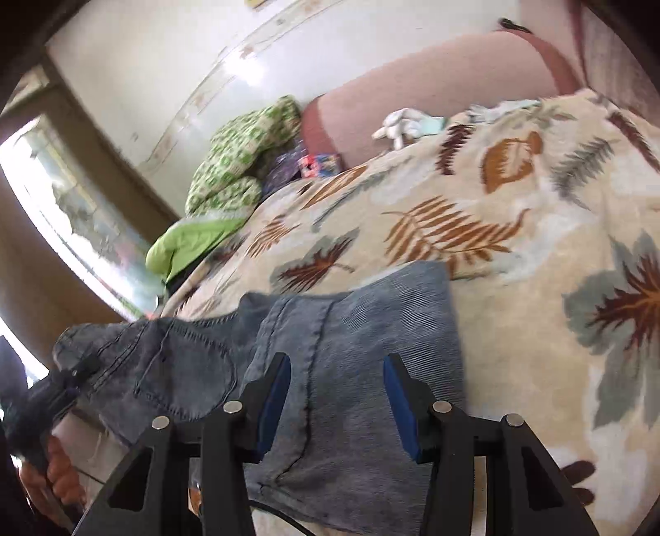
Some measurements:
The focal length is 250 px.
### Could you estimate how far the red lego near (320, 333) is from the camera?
Red lego not found.

### How much distance separates the camera from the bed near (516, 248)?
~177mm.

### At what distance from the camera does the spot at (300, 492) appear?
~123mm.

